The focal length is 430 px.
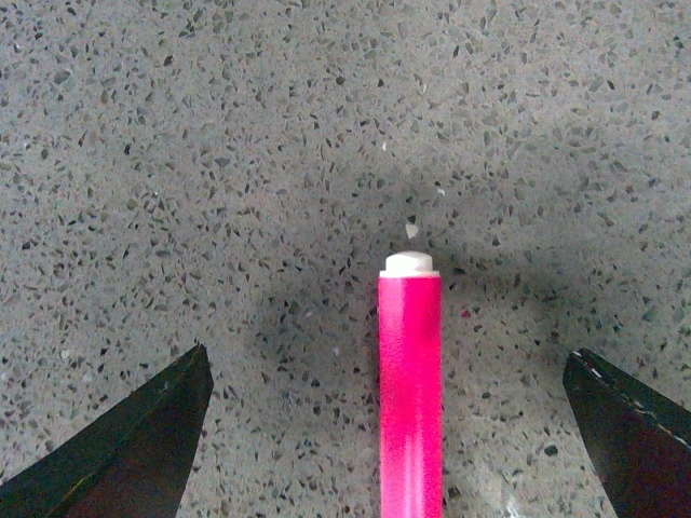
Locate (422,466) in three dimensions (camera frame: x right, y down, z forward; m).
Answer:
(0.018, 0.047, 0.099)

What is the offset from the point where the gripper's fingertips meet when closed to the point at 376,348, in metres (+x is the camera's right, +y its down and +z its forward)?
(0.000, -0.001, 0.010)

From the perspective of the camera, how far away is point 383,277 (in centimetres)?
10.3

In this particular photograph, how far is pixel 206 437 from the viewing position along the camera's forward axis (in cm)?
11.2

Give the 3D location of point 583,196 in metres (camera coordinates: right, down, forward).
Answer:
(0.061, -0.017, 0.110)

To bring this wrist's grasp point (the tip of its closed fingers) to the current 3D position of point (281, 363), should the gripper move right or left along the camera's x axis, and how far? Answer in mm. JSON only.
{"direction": "left", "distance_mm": 25}

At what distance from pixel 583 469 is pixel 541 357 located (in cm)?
3.0

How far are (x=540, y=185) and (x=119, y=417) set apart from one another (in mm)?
107

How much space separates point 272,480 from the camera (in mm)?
111

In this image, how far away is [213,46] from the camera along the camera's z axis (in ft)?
0.379

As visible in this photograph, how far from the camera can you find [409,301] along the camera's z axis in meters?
0.099

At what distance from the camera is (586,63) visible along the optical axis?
111mm

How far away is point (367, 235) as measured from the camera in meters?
0.112

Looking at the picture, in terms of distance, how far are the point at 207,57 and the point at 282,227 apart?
0.166 ft

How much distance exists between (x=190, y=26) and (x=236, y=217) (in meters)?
0.054

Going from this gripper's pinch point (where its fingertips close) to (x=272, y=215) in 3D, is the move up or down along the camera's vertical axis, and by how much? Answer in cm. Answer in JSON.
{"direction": "up", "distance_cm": 3.5}

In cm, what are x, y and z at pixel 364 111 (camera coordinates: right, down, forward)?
(0.5, -4.0, 11.3)

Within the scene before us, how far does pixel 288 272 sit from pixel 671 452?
86 mm

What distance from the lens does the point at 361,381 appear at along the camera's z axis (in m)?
0.111

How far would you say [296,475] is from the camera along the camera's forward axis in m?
0.111

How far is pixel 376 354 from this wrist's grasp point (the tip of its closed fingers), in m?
0.011
